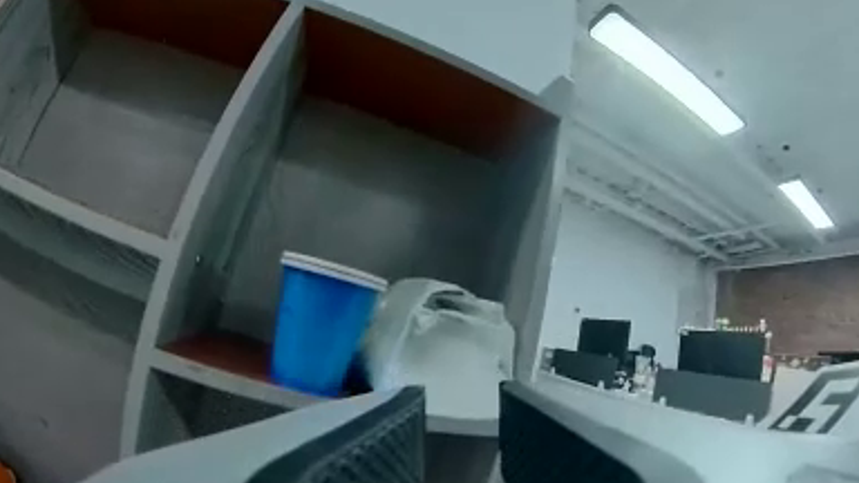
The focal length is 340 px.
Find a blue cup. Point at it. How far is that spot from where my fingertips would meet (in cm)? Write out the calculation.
Where the fingertips would meet: pixel (474, 382), depth ≈ 11.0 cm
Blue cup: pixel (327, 302), depth ≈ 19.9 cm
Forward = object depth - fingertip depth = 19.9 - 11.0 = 8.9 cm
Right of the fingertips ≈ -8.4 cm
Down from the fingertips ≈ -0.7 cm
Straight-line distance = sqrt(forward^2 + right^2 + down^2) = sqrt(8.9^2 + (-8.4)^2 + (-0.7)^2) = 12.3 cm
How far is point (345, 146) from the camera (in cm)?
36.1
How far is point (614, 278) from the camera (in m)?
3.808
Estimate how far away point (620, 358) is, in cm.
253.6
